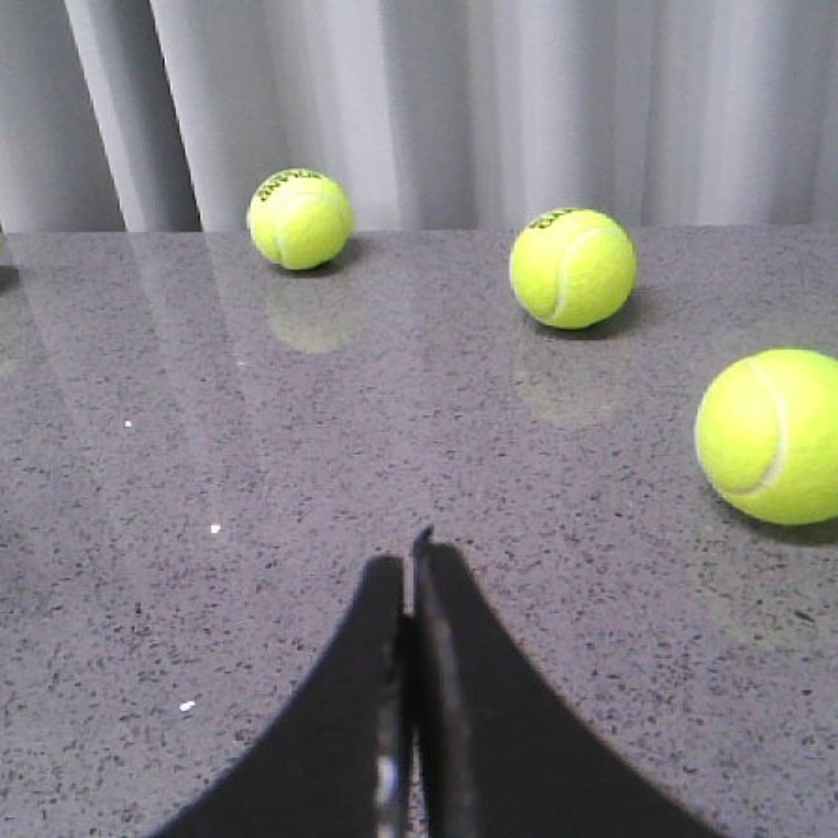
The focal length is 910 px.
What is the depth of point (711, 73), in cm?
58.7
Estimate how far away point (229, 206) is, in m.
0.703
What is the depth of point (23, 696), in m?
0.315
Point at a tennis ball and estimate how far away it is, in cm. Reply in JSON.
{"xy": [792, 436], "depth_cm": 31.9}
